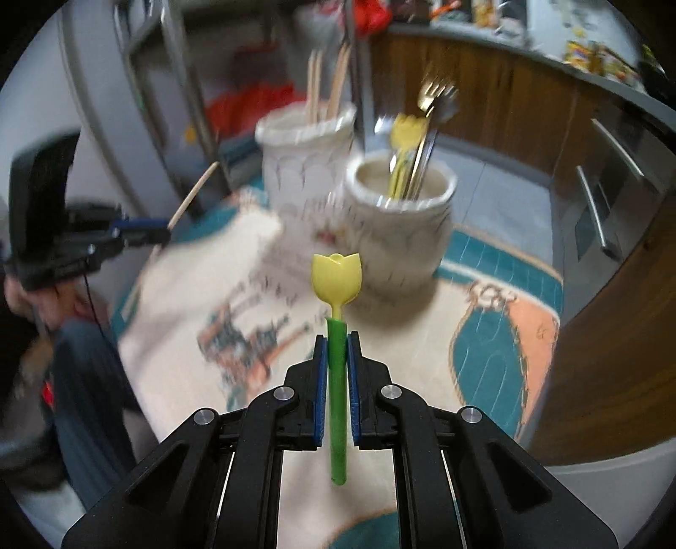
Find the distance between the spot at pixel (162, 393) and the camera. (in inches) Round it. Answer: Somewhere near 7 in.
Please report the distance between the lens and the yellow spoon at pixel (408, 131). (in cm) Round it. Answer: Roughly 17 cm.
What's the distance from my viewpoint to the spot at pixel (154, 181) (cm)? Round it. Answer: Somewhere near 61 cm.
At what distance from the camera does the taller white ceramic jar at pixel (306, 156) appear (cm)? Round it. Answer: Roughly 17 cm from the viewpoint.
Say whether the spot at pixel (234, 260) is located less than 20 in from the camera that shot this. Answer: Yes
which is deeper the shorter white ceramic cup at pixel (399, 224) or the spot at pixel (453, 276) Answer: the spot at pixel (453, 276)
